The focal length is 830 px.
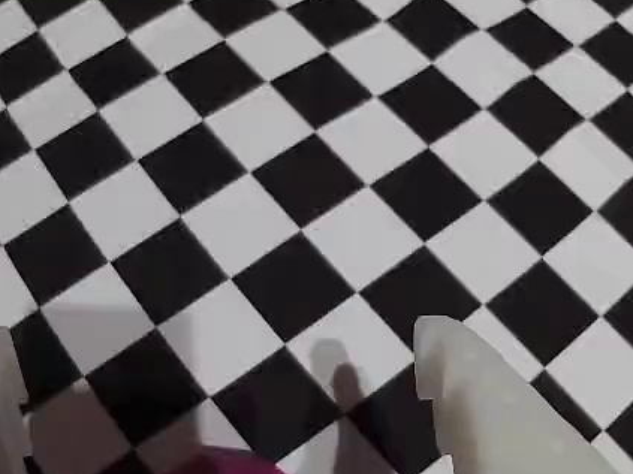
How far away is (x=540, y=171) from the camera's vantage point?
20.1 cm

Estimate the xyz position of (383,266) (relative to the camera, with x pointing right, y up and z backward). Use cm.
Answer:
(1.5, -0.7, -18.7)

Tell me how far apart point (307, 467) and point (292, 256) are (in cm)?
5.0

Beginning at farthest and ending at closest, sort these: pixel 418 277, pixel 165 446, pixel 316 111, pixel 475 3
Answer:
1. pixel 475 3
2. pixel 316 111
3. pixel 418 277
4. pixel 165 446

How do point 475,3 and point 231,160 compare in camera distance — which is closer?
point 231,160

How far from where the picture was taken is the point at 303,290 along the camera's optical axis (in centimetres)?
18.4

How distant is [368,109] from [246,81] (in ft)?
0.109

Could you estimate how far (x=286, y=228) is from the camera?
0.629 ft

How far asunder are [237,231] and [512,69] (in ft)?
0.291

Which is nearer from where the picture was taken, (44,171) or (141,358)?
(141,358)

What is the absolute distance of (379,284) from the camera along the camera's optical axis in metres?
0.185

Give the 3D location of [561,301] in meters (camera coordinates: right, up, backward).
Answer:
(0.057, -0.015, -0.183)

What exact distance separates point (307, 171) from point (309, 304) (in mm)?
36

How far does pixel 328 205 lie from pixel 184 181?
36mm

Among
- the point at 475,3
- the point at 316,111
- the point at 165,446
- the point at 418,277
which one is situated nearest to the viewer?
the point at 165,446

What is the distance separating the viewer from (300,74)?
0.706 ft

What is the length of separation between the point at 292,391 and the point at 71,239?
65 millimetres

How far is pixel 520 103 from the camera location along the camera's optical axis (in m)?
0.212

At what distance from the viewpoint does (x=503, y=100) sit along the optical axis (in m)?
0.212

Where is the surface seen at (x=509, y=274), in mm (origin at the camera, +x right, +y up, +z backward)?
(45, -9, -187)

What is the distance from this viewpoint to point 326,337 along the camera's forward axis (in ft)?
0.586

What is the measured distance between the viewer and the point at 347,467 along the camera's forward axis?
16.4cm

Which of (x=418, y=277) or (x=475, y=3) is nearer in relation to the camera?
(x=418, y=277)
